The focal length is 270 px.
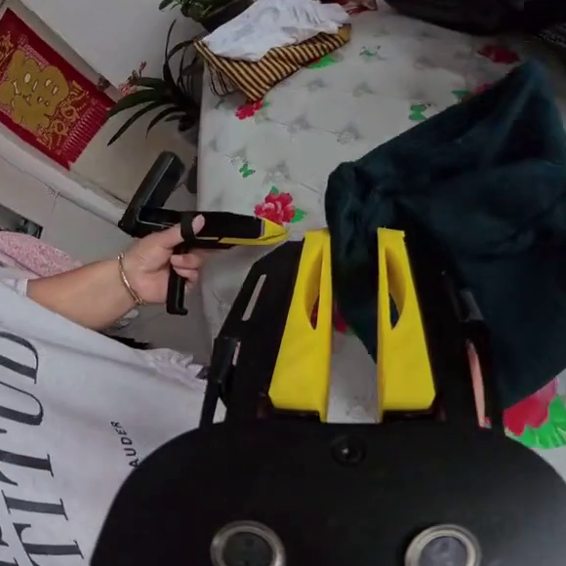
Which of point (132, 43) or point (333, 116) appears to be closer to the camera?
point (333, 116)

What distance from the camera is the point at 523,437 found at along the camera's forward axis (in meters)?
0.19

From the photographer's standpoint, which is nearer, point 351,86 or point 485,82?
point 485,82

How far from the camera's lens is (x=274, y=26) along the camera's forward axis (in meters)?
0.49

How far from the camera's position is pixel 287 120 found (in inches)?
19.84

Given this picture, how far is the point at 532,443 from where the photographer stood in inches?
7.16

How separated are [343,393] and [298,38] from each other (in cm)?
72.9

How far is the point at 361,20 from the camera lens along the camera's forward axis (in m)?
0.51

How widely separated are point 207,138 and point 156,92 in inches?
35.90

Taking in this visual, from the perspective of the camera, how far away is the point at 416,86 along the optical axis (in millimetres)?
373

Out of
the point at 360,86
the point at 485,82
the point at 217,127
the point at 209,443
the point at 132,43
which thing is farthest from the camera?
the point at 132,43

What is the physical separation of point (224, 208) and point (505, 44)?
0.68 metres

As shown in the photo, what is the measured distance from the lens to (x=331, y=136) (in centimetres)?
43.4

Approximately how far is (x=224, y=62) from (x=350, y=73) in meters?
0.31

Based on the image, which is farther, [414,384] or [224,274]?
[224,274]

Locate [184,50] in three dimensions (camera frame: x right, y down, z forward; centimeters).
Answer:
(-53.8, -106.7, 98.6)

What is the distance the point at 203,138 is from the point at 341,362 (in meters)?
0.63

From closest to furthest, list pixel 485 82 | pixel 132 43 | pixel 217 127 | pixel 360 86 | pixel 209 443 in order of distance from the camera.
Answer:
pixel 209 443, pixel 485 82, pixel 360 86, pixel 217 127, pixel 132 43

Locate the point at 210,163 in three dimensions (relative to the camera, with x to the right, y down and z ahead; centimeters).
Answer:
(-17.4, -26.3, 58.1)

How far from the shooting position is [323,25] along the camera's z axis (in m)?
0.47

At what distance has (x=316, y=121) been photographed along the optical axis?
462 mm

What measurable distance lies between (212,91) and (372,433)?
0.87 metres

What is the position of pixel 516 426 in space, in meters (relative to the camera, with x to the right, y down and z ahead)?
(0.229, 0.165, 0.198)
